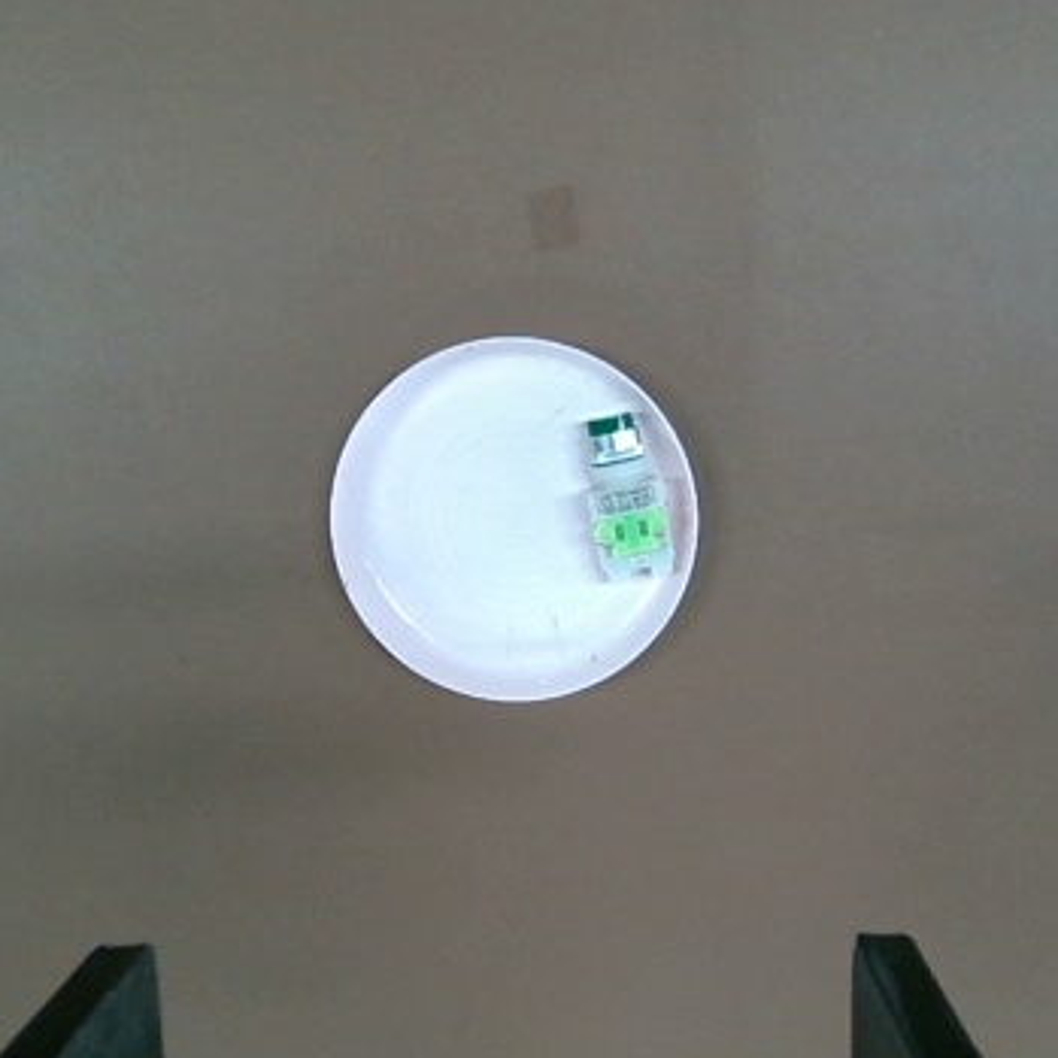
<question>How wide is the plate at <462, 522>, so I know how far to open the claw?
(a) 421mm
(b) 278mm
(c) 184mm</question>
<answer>(c)</answer>
